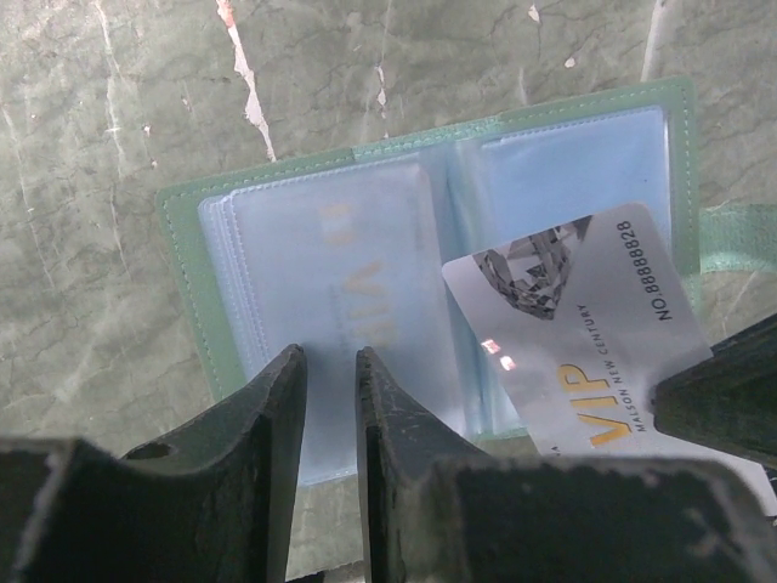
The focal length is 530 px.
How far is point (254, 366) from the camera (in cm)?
16.8
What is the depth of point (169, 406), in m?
0.169
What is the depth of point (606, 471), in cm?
3.4
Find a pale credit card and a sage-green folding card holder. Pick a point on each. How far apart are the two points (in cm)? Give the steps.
Pale credit card: pixel (572, 300), depth ≈ 12.5 cm
Sage-green folding card holder: pixel (315, 237), depth ≈ 15.6 cm
Offset in the image plane ≈ 6.6 cm
Depth offset = 15.6 - 12.5 = 3.1 cm
Total distance = √(offset in the image plane² + depth offset²) = √(6.6² + 3.1²) = 7.3 cm
